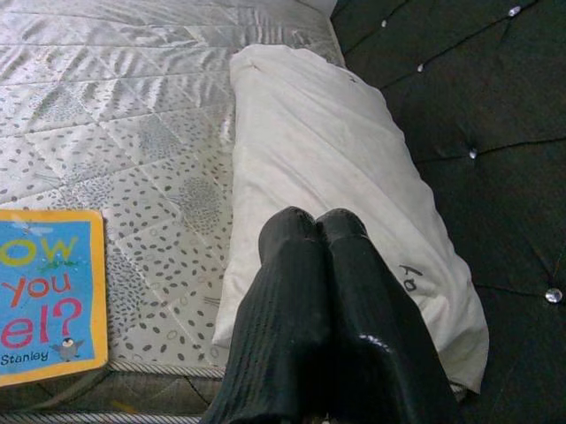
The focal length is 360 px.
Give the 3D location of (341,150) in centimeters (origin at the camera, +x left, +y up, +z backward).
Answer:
(-7.6, 7.9, -48.0)

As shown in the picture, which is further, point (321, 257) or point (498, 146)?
point (498, 146)

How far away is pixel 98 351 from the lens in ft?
1.136

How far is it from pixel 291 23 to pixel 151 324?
1096mm

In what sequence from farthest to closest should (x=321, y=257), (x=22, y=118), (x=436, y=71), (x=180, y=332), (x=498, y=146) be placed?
(x=436, y=71) > (x=498, y=146) > (x=22, y=118) > (x=180, y=332) > (x=321, y=257)

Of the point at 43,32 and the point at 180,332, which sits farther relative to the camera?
the point at 43,32

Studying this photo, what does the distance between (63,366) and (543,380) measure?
1.851ft

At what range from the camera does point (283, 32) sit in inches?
43.46

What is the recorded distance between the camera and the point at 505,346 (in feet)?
1.701

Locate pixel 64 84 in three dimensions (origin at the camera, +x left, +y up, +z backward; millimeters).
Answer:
(354, 201, -573)

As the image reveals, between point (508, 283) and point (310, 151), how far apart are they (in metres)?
0.358

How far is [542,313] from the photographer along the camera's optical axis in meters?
0.487

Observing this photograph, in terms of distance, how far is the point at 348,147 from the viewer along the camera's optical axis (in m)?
0.489

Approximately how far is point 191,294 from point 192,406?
0.121m

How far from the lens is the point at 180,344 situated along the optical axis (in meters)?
0.394

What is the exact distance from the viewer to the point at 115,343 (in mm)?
368

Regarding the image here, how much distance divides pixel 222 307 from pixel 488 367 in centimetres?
42.1

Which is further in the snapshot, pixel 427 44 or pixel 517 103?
pixel 427 44

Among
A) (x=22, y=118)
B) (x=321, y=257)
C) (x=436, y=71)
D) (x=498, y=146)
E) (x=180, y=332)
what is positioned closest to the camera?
(x=321, y=257)

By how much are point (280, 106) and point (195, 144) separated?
0.567 feet

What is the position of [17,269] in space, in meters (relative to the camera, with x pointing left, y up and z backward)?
(0.274, -0.062, -0.367)

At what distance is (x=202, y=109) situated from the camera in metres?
0.687

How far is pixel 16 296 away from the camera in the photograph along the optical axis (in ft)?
1.154
